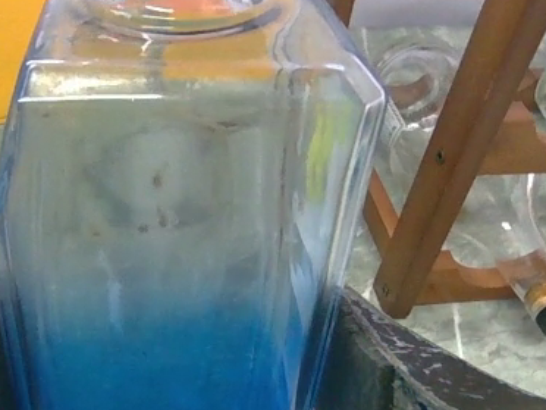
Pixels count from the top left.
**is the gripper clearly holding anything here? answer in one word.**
unclear

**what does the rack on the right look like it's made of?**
it looks like it's made of brown wood.

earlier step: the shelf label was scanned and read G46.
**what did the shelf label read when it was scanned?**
it read G46

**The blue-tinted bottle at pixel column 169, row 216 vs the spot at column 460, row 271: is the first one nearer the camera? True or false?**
True

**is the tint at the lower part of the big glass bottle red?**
no, it's blue

